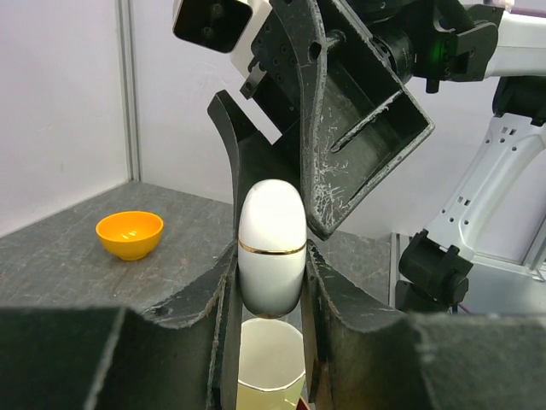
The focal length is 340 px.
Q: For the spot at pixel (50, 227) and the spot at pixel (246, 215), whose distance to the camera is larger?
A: the spot at pixel (50, 227)
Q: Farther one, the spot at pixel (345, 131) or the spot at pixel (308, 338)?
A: the spot at pixel (345, 131)
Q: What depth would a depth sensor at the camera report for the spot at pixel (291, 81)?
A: 7.6 inches
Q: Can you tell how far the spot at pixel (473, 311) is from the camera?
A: 22.5 inches
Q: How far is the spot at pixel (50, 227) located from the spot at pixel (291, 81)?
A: 26.6 inches
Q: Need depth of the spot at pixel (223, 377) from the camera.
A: 3.1 inches
